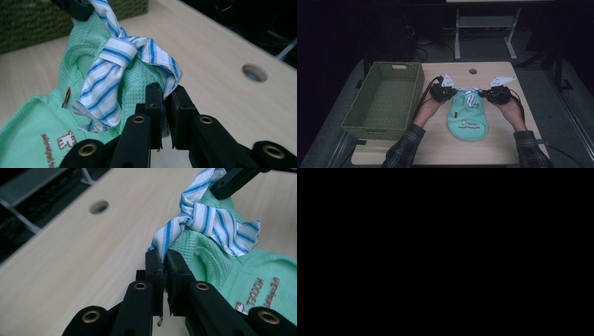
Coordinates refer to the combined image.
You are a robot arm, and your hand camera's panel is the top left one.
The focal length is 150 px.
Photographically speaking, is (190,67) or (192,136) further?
(190,67)

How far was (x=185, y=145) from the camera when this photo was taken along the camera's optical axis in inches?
3.00

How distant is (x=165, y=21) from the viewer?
15.38 inches

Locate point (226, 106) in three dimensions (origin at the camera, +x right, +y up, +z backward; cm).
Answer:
(12.8, -3.7, -25.0)

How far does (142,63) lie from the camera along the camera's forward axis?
0.099 meters

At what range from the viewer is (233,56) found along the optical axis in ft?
1.072

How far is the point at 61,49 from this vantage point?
30.1 centimetres

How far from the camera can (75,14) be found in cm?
12.0

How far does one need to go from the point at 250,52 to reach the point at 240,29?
4.434ft

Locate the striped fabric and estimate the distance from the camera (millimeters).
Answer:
(116, 65), 93 millimeters

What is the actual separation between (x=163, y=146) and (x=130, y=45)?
0.515ft

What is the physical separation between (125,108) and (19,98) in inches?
8.77

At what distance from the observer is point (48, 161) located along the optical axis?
174 millimetres

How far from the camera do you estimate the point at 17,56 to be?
0.921 feet

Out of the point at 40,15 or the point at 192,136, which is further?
the point at 40,15

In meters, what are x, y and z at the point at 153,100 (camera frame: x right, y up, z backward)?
(0.003, -0.008, -0.077)

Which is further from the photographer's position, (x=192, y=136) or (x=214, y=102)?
(x=214, y=102)

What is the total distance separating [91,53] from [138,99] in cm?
6.7
